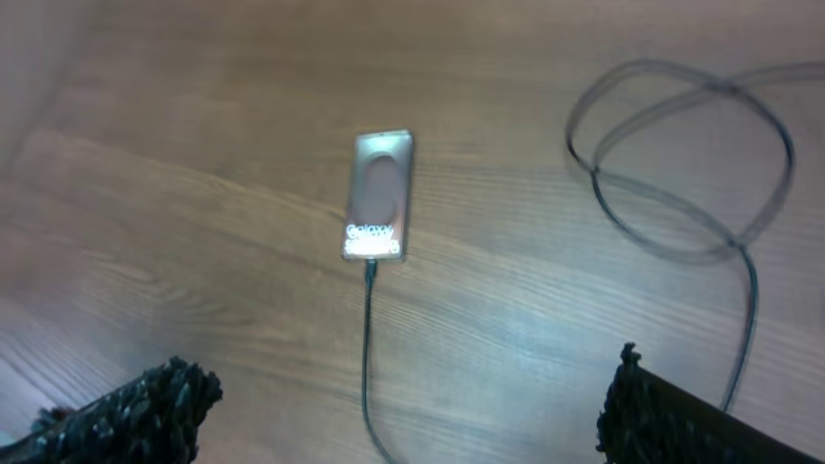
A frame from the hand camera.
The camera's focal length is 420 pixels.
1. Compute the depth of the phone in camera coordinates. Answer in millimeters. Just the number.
502
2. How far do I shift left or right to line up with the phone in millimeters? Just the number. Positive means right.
-41
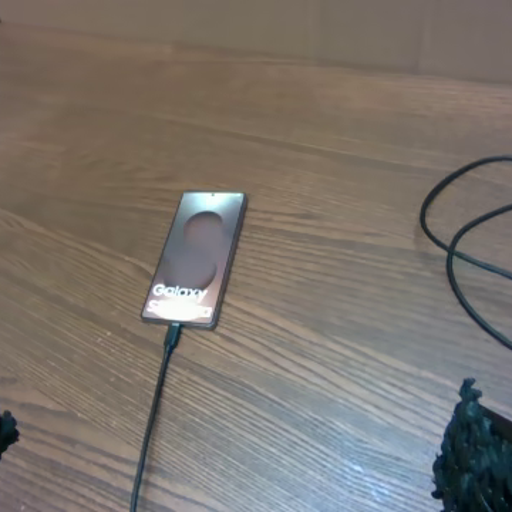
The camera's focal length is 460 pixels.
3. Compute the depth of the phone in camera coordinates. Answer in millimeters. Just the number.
459
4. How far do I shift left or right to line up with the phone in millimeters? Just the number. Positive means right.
-40
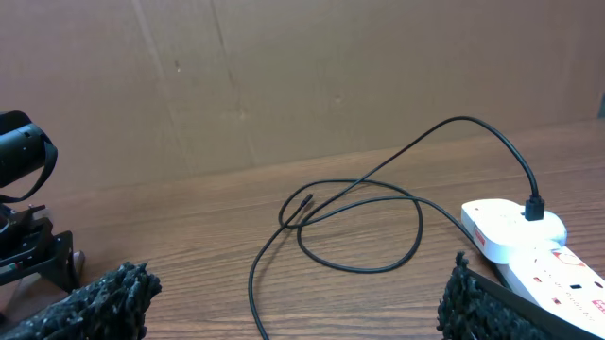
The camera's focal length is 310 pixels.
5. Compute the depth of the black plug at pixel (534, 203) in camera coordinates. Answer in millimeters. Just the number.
279
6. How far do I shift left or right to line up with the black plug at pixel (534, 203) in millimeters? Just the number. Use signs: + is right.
214
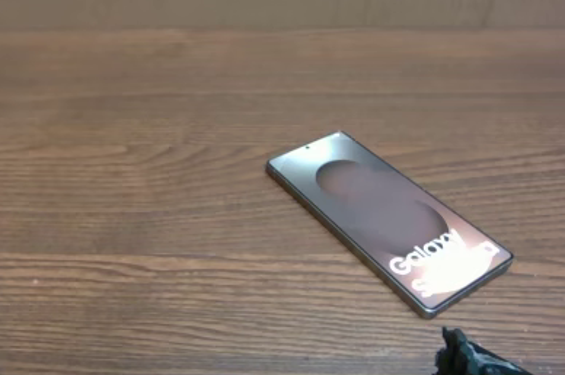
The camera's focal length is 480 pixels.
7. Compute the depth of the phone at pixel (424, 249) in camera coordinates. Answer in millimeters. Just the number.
299
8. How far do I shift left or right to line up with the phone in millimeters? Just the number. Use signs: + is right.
132
